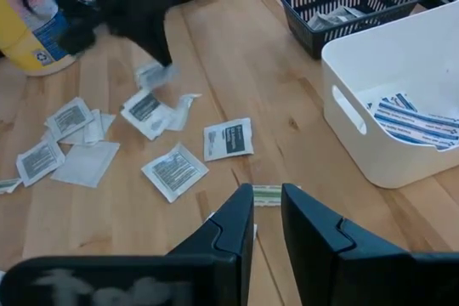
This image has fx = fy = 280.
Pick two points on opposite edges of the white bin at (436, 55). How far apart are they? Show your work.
Real size: about 15.1 cm
Edges: (408, 17), (454, 165)
Apparent size = sqrt((454 - 408)^2 + (165 - 17)^2) = 155 px
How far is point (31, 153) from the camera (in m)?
0.34
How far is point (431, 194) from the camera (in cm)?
25.0
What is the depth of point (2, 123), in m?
0.39
